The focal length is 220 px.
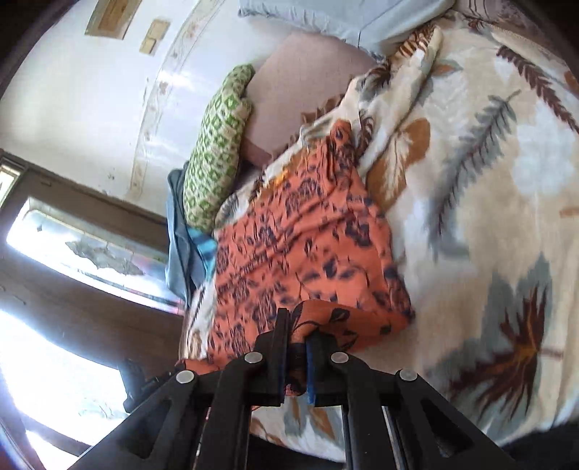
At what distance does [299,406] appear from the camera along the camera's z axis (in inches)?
9.46

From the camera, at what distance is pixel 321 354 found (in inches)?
3.15

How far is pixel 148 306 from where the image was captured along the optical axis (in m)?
1.051

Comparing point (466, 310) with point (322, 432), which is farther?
point (322, 432)

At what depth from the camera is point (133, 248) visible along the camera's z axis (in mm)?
1111

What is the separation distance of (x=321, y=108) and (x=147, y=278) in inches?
49.43

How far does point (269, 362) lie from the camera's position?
0.076 m

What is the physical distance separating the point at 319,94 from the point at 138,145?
1026 mm

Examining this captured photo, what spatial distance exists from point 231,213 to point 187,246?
0.216 meters

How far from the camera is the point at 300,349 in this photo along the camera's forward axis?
3.49 inches

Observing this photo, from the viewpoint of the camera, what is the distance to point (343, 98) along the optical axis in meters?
0.406

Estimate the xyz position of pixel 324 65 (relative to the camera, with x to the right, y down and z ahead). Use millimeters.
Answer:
(80, -484, 411)

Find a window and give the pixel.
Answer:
[72,260]

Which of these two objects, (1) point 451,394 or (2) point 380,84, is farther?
(2) point 380,84

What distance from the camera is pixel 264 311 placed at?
1.106 ft

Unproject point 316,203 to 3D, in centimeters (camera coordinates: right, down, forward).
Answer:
(3.4, -7.7, 32.6)

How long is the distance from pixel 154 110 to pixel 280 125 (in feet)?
2.371

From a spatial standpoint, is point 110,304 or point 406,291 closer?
point 406,291
